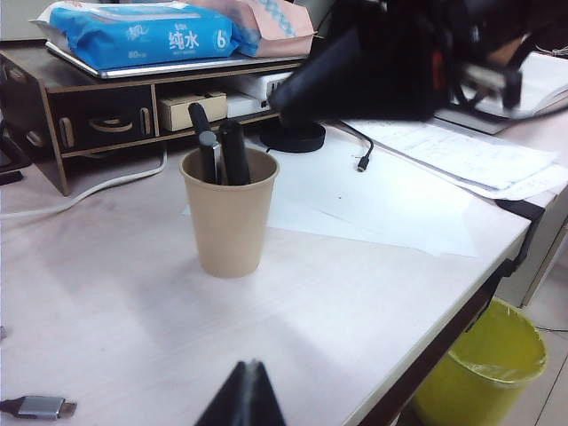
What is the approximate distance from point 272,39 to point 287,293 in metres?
0.34

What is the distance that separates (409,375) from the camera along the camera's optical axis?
1.008ft

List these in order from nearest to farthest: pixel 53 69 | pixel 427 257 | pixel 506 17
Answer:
pixel 506 17, pixel 427 257, pixel 53 69

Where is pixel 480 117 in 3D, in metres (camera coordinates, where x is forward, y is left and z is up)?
(0.713, -0.333, 0.170)

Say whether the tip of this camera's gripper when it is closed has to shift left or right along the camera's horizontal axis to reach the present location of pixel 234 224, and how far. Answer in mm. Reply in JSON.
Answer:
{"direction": "left", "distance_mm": 33}

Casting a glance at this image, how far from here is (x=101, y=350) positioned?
266 mm

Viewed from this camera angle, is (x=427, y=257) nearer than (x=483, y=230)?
Yes

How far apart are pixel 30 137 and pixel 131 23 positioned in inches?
6.24

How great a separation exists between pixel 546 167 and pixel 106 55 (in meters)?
0.60

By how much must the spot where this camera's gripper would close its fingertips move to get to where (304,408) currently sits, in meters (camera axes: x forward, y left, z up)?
(0.149, -0.017, -0.079)

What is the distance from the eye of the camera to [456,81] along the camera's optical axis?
22.2cm

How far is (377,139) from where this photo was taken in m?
0.64

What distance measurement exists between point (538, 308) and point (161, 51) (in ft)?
4.37

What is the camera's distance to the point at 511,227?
1.463 feet

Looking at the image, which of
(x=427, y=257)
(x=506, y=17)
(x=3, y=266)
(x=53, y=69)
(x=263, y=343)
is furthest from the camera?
(x=53, y=69)

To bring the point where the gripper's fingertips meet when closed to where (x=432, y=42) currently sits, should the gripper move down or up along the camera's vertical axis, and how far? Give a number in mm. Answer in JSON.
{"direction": "up", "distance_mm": 128}

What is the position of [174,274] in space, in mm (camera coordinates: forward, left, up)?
(334, 97, -50)

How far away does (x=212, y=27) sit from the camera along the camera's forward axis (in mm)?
470

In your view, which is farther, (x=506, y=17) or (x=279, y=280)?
(x=279, y=280)

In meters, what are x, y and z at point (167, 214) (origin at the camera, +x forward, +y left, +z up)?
(0.409, 0.126, 0.000)

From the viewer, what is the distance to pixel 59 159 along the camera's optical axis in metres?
0.40

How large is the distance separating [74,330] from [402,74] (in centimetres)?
26.9

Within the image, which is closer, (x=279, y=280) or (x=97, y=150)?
(x=279, y=280)

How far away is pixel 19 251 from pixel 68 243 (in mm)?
37

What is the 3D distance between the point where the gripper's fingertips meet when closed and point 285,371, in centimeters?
18.2

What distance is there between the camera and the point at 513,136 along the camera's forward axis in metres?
0.71

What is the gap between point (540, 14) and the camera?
0.24 meters
